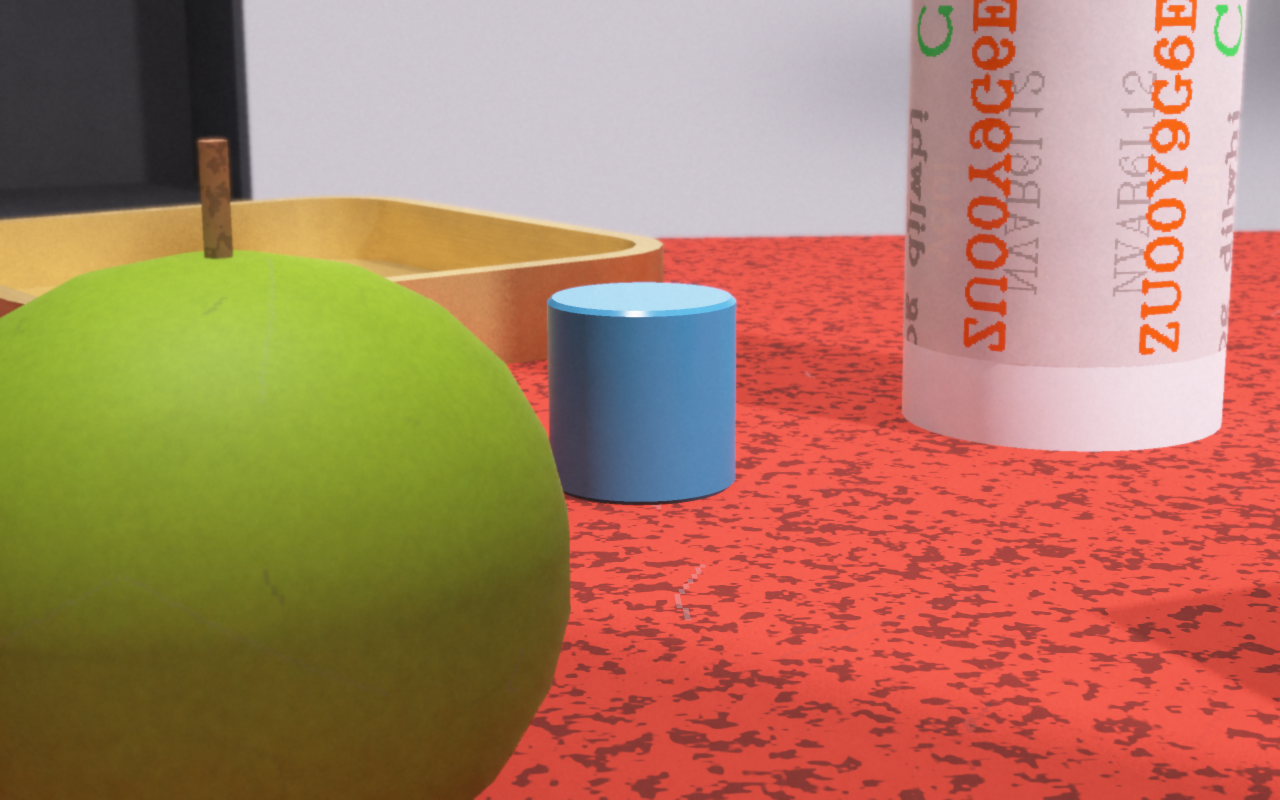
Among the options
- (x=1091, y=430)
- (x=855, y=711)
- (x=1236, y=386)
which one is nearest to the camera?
(x=855, y=711)

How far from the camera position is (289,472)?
14.8cm

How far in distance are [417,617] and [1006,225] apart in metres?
0.203

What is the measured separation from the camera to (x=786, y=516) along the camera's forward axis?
0.969ft

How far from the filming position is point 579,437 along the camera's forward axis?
303 mm

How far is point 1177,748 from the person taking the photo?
0.673 ft

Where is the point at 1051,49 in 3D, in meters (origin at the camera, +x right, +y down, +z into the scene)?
(0.069, -0.059, 0.322)

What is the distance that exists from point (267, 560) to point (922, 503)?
6.78 inches

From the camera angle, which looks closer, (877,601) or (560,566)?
(560,566)

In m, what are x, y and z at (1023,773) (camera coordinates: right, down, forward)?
(0.040, 0.039, 0.199)

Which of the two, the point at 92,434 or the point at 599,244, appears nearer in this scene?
the point at 92,434

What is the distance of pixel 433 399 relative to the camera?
158 millimetres

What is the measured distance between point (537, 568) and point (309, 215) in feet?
1.323

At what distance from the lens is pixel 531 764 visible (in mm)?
202

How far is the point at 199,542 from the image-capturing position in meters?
0.145

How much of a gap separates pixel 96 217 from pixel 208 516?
38.9 centimetres

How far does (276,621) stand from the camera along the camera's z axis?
0.480ft
